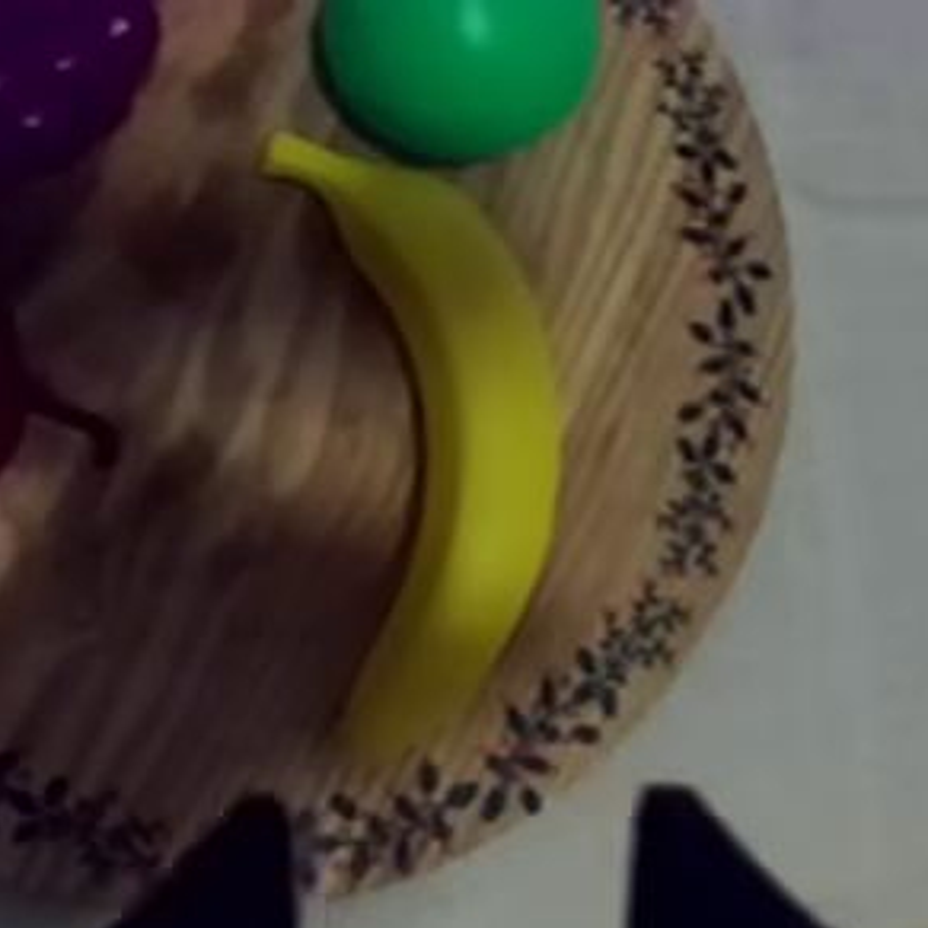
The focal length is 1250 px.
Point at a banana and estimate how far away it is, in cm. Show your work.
Position in the image: (422, 240)
Endpoints: (398, 172), (467, 709)
Apparent span = √((467 − 398)² + (709 − 172)²) = 541 px
Actual span ≈ 12.5 cm
Distance = focal length × actual span / apparent span = 1250 × 12.5 / 541 = 28.9 cm
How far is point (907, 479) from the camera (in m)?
0.366
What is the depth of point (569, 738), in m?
0.313
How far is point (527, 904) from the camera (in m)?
0.326
